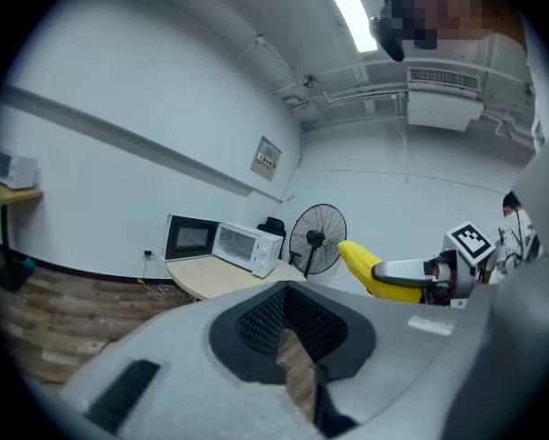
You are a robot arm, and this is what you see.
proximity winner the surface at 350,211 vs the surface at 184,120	the surface at 184,120
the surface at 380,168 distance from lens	1.49 meters
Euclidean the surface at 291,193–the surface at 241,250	1.55 meters
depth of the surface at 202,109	1.14 meters
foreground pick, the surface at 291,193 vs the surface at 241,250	the surface at 241,250
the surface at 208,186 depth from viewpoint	1.59 meters
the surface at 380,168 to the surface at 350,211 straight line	0.74 meters
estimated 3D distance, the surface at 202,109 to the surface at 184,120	0.25 meters
